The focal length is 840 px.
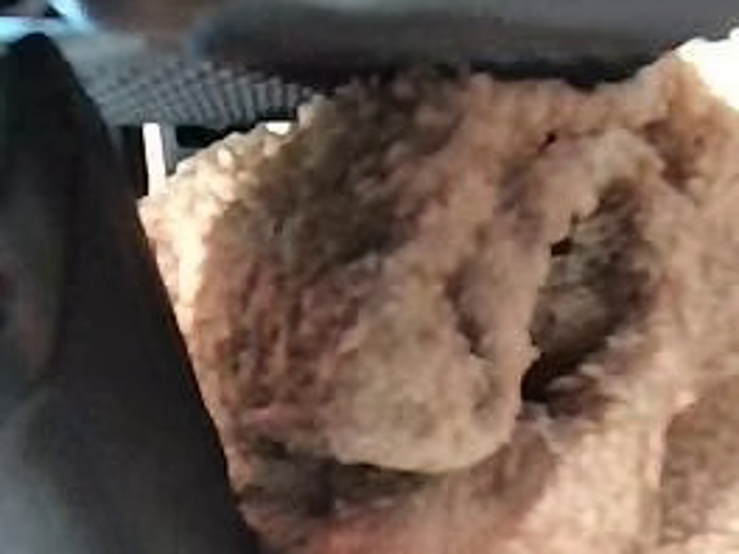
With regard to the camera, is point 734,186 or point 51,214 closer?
point 51,214

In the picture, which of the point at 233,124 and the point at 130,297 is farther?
the point at 233,124

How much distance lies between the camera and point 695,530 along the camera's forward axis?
0.10 meters

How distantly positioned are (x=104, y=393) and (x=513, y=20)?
1.58 inches

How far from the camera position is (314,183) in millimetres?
83

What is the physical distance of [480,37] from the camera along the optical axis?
65 millimetres

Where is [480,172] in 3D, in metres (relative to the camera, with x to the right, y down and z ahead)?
(0.009, -0.009, 0.079)

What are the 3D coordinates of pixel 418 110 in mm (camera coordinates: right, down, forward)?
(4, -15, 78)

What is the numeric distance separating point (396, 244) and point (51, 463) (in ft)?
0.12

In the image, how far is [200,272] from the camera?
9.1cm

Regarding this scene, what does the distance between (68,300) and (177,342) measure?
15 millimetres

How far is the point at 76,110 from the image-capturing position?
0.203 feet

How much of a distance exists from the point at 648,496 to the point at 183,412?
5.2 cm

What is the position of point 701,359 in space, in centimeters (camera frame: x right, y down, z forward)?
(3.5, 0.9, 9.4)

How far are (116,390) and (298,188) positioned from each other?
30 millimetres

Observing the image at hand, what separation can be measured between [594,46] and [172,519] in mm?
51

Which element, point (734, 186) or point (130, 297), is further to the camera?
point (734, 186)

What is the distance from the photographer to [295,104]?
9.1cm

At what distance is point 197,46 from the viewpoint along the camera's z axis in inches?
2.63

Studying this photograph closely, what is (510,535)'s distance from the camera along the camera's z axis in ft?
0.28

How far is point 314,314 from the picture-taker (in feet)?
0.26
